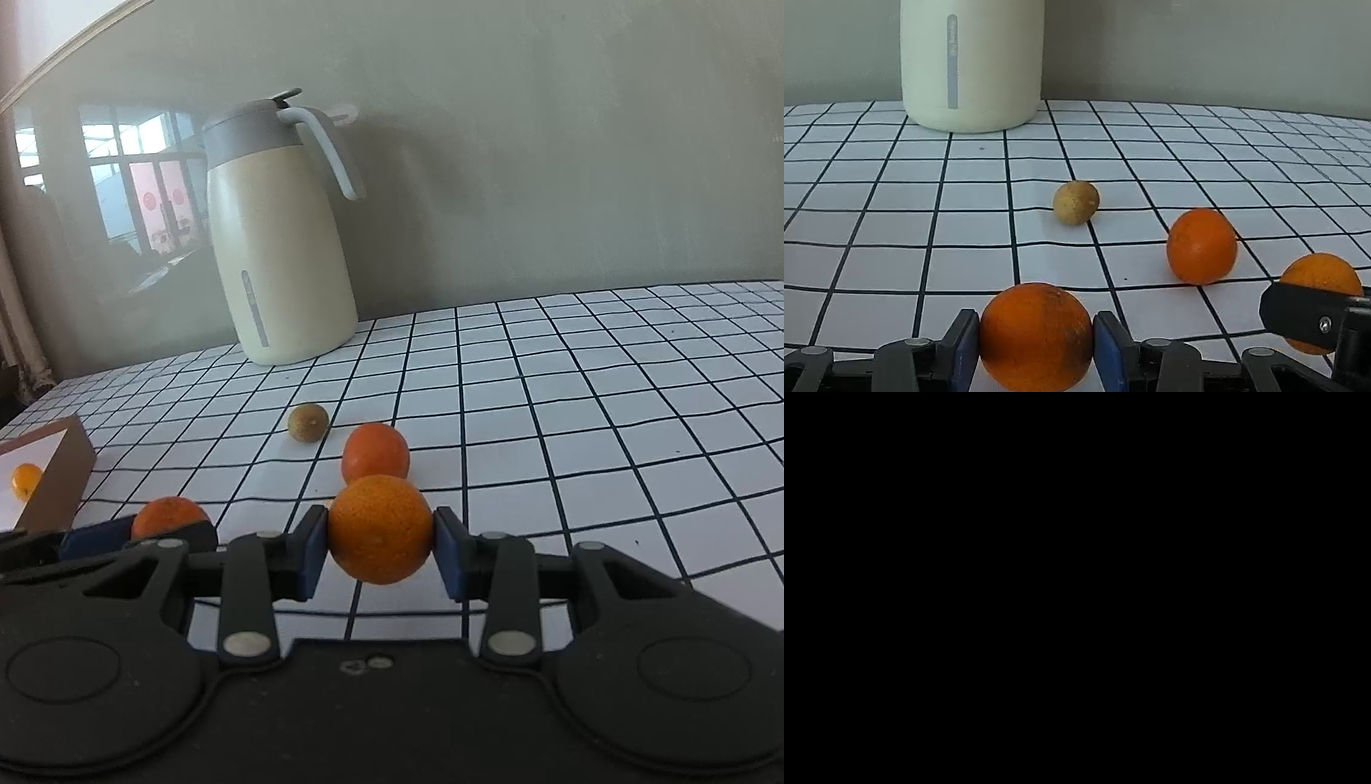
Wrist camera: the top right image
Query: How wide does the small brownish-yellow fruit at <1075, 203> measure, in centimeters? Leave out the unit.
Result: 2.8
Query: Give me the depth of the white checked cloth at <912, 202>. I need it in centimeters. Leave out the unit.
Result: 29.6
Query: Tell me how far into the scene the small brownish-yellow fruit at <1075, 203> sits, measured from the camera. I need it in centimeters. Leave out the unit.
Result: 26.9
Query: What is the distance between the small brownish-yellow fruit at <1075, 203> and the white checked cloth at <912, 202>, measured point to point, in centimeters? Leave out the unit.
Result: 10.6
